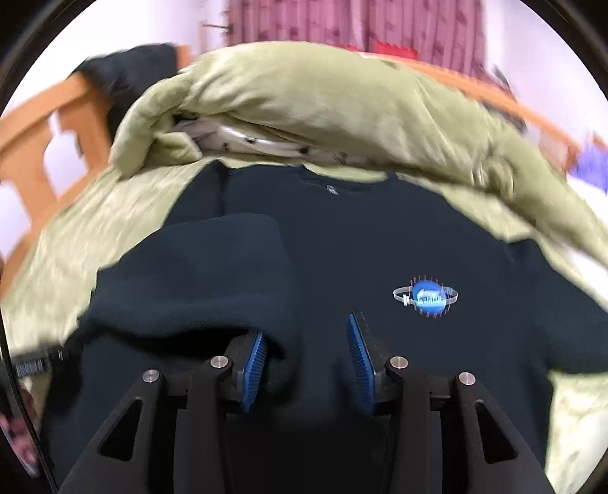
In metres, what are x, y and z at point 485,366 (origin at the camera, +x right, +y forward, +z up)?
(0.158, 0.150, -0.096)

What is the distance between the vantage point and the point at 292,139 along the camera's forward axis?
393 mm

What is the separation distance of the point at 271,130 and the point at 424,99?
303 mm

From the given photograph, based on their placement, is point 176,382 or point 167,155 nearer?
point 176,382

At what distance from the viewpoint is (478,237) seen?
0.269 meters

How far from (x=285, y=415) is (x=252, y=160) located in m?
0.449

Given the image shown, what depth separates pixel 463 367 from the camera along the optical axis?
0.503 ft

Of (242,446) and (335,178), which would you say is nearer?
(242,446)

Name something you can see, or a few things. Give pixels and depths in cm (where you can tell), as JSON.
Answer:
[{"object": "rolled green blanket", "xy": [323, 110], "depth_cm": 33.0}, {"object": "blue planet logo", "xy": [426, 298], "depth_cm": 20.6}, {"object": "dark navy sweater", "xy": [380, 236], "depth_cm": 26.9}, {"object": "dark garment", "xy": [125, 72]}]

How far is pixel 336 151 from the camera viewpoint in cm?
40.0

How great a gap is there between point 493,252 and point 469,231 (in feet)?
0.158

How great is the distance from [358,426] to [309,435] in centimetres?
3.5

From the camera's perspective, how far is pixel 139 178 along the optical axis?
0.439m

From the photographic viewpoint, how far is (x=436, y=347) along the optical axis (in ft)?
0.558

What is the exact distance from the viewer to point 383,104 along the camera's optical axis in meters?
0.318

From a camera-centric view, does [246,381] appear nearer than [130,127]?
Yes

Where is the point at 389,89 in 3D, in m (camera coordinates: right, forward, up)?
(0.140, 0.314, 0.297)

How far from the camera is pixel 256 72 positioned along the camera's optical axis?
0.316m
